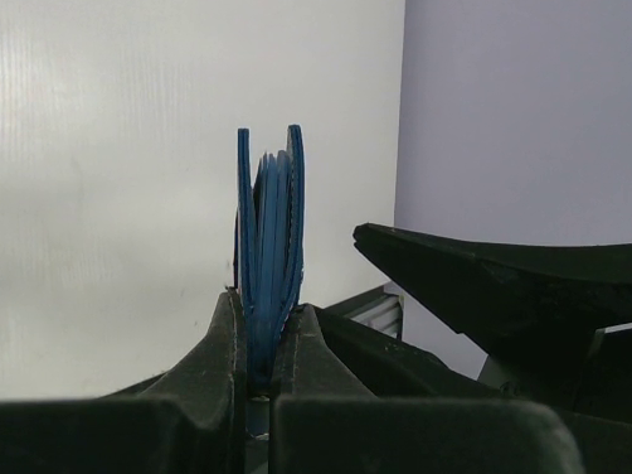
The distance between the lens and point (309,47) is 0.567 m.
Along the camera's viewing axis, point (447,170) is 0.776 m out.
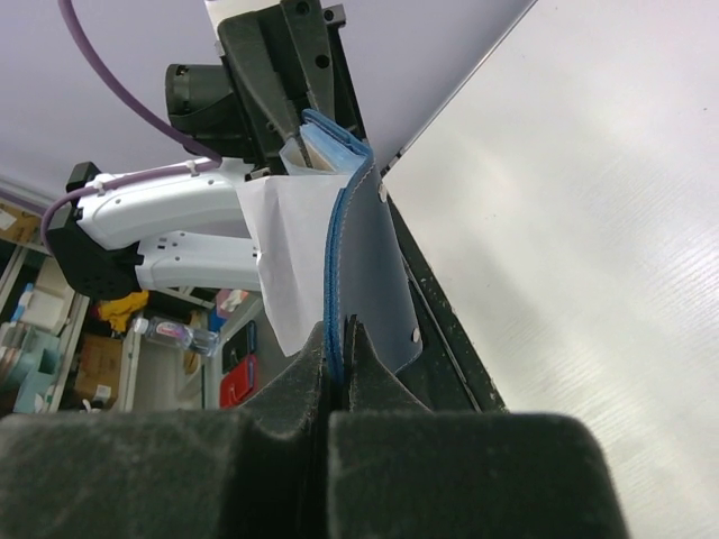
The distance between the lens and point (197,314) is 2.804 m.
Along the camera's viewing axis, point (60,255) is 0.437 m out.
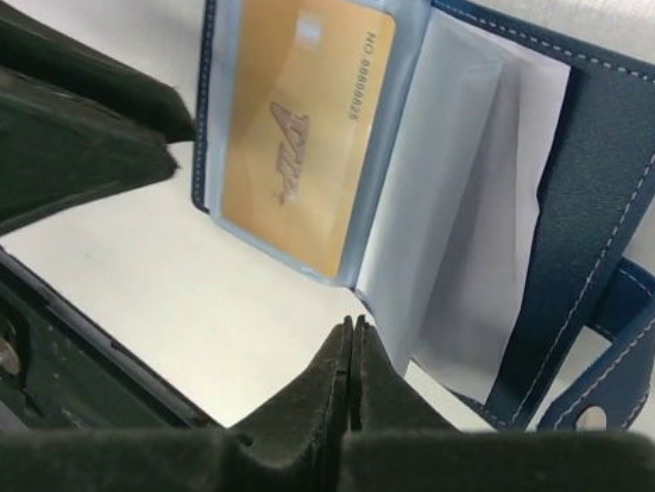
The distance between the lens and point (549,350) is 0.140 m.
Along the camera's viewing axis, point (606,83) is 0.117 m out.
